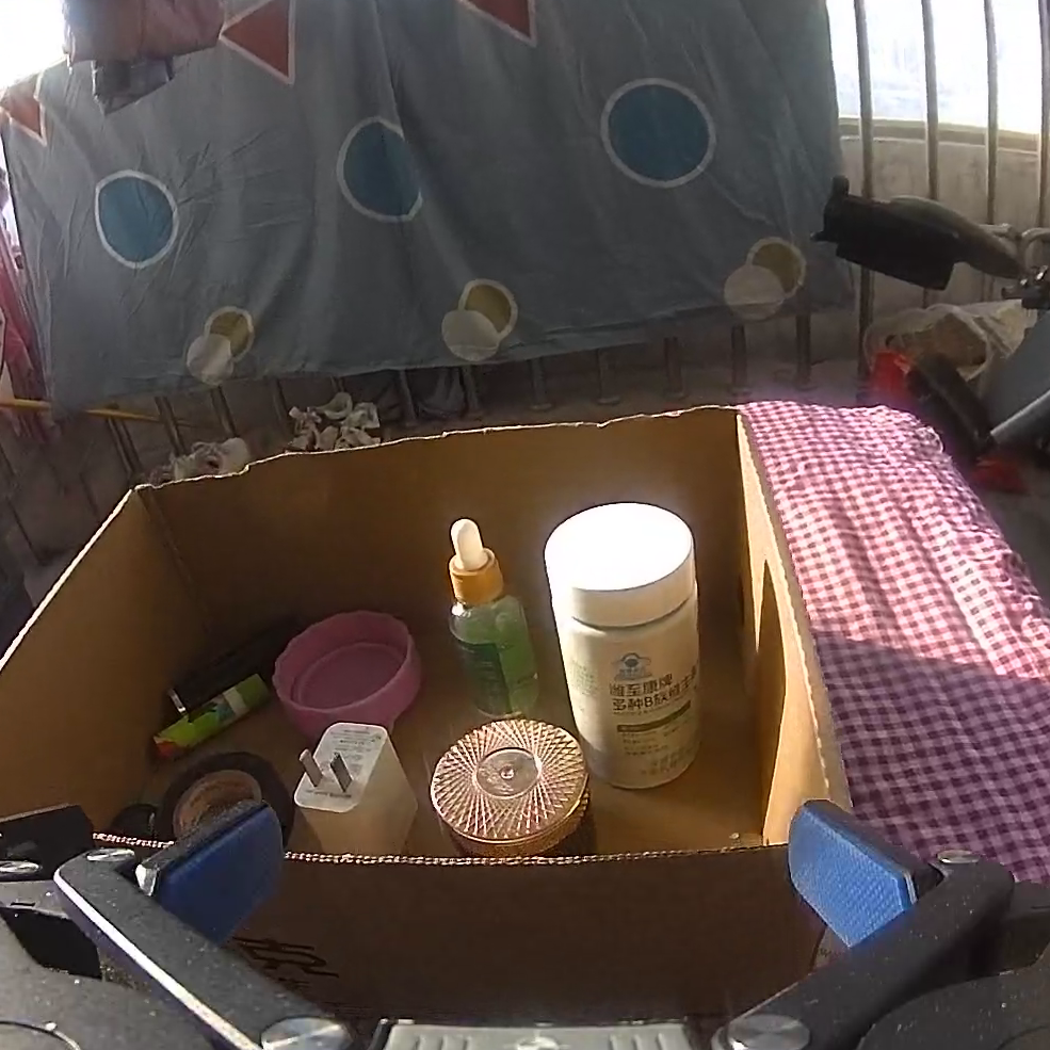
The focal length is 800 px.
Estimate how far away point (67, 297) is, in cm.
138.8
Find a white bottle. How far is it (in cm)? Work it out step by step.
Position in the image: (630, 648)
Endpoints: (562, 652), (698, 640)
Apparent size = √((698 - 562)² + (652 - 640)²) = 137 px
Actual size ≈ 4.7 cm
Distance from the camera = focal length · actual size / apparent size = 800 · 4.7 / 137 = 27.4 cm
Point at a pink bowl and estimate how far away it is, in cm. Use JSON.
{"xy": [348, 675], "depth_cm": 37.7}
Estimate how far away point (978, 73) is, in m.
1.113
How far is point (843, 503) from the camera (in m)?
0.432
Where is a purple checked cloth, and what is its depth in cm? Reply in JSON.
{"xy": [939, 616], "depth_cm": 35.4}
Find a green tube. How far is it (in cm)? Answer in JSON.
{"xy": [214, 717], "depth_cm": 36.5}
